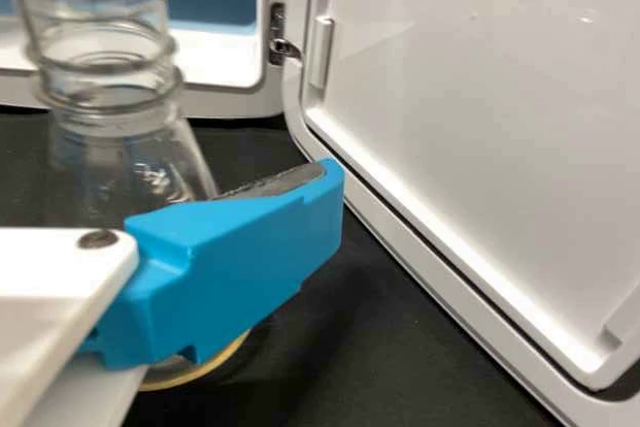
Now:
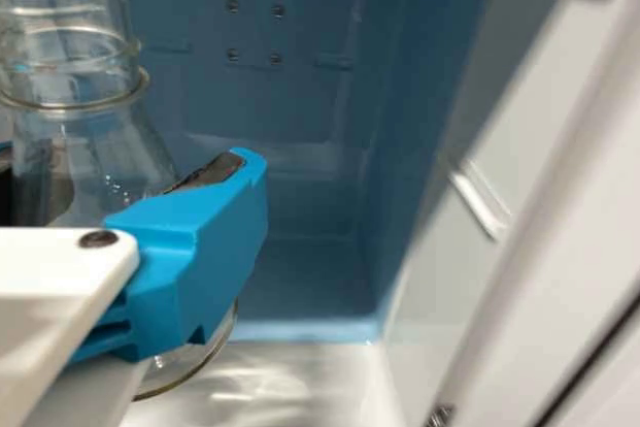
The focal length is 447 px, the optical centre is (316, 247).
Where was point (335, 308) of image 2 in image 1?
[224, 18]
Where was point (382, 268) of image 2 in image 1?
out of view
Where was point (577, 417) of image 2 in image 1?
out of view
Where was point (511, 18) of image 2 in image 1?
out of view
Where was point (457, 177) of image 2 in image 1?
out of view
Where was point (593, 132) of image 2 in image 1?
out of view
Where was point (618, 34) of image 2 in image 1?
out of view
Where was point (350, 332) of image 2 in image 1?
[234, 30]
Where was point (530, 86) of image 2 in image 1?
out of view
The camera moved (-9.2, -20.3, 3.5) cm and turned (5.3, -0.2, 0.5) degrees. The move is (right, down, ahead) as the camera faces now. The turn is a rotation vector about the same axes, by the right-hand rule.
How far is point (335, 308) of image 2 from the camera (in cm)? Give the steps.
Same point in image 1: (224, 18)
Lens distortion: small
Corrected for the turn = (224, 18) rotated by (-5.3, 0.2, -0.5) degrees = (228, 69)
Shift in y = 69 - 308 = -239 px
Pixels from centre = 69 - 247 = -178 px
Depth = (focal length × move down - pixels from centre × move ahead) / shift = (447 × (-20.3) - (-178) × 3.5) / (-239) = (-9074.1 - (-623)) / (-239) = -8451.1 / (-239) = 35.4 cm
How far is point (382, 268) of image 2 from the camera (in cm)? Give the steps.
Same point in image 1: out of view, so can't triangulate
Depth ≈ 33.3 cm
